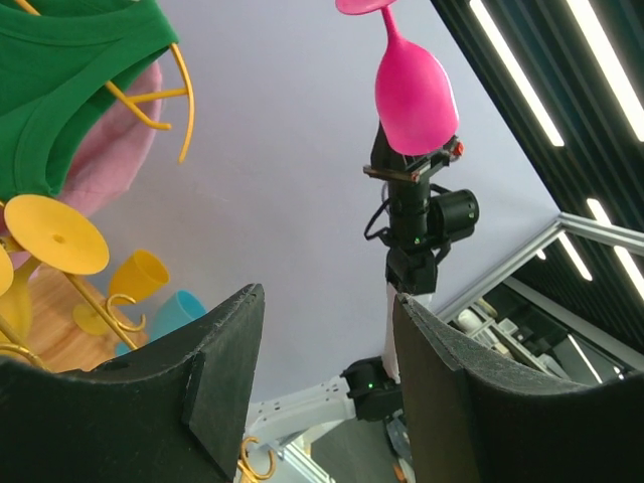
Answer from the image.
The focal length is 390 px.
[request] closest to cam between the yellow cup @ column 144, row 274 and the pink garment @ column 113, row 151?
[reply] The pink garment
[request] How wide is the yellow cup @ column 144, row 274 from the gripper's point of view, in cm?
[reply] 8.8 cm
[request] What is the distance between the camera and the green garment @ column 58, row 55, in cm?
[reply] 34.6 cm
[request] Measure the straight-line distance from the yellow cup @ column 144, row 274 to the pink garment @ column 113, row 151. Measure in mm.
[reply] 366 mm
